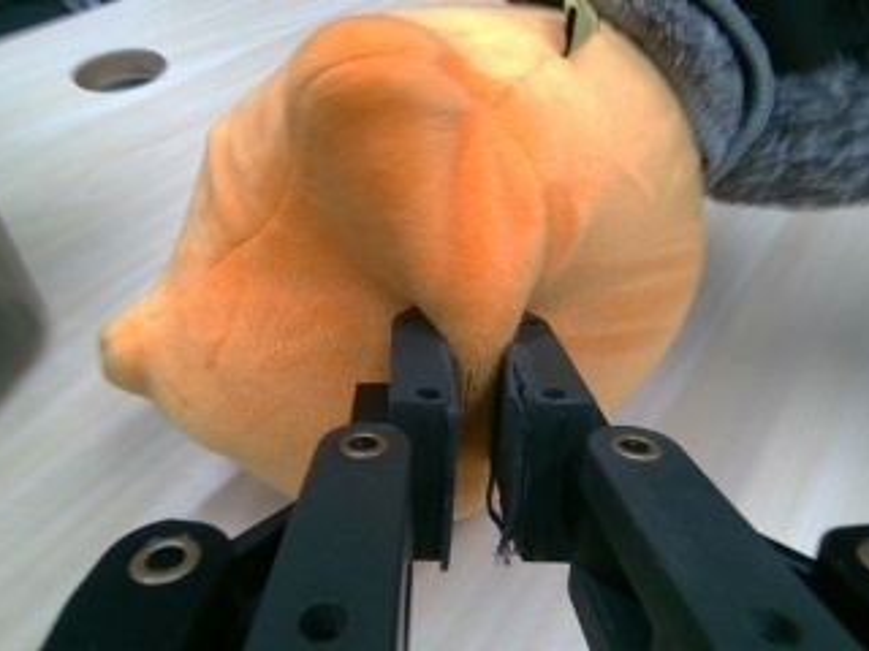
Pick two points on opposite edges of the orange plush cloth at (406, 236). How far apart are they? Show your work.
Real span ≈ 10.8 cm
Edge pixels: (210, 133), (652, 366)
Apparent span = sqrt((652 - 210)^2 + (366 - 133)^2) = 500 px
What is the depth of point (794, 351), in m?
0.209
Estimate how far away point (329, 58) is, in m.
0.090
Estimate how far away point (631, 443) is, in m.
0.072
